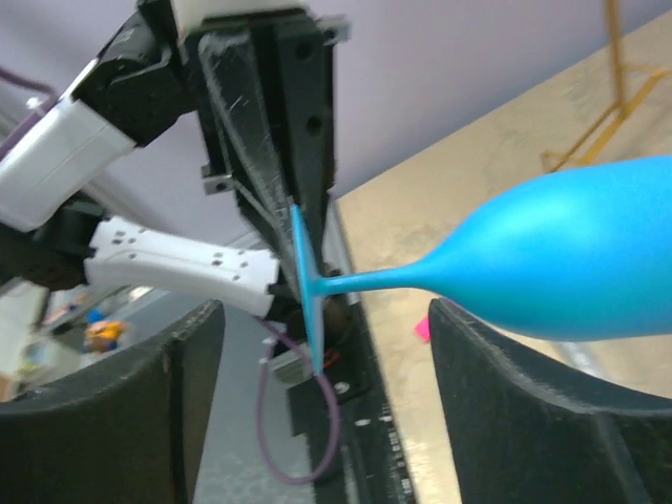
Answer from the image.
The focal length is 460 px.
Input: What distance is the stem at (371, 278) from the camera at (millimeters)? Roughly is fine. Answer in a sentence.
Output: I'd say 203 mm.
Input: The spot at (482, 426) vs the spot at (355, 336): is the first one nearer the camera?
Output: yes
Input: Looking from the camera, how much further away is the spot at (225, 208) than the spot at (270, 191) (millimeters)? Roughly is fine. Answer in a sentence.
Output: It's 596 mm deeper.
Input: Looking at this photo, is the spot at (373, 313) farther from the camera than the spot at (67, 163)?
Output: yes
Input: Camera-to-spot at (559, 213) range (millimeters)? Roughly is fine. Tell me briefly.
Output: Approximately 178 mm.
